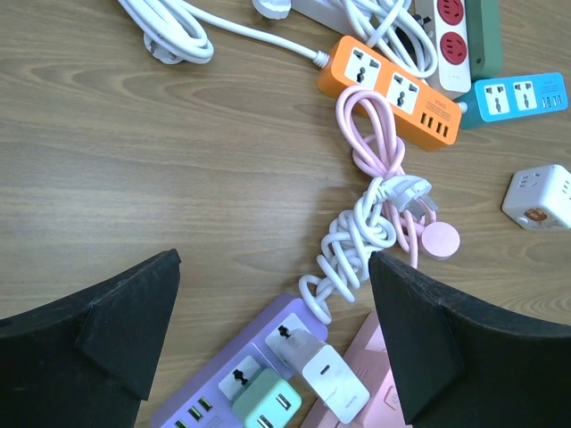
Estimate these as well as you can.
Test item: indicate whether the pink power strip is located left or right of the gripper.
right
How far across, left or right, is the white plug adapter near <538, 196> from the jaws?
right 28.9 centimeters
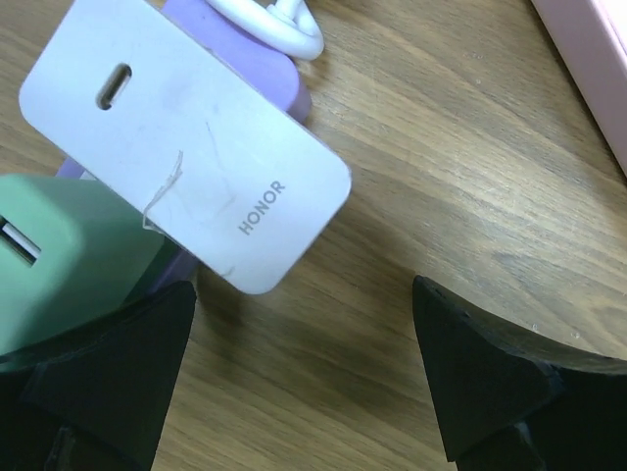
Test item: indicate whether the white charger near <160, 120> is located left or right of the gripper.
left
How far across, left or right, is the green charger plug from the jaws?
left 4.3 centimeters
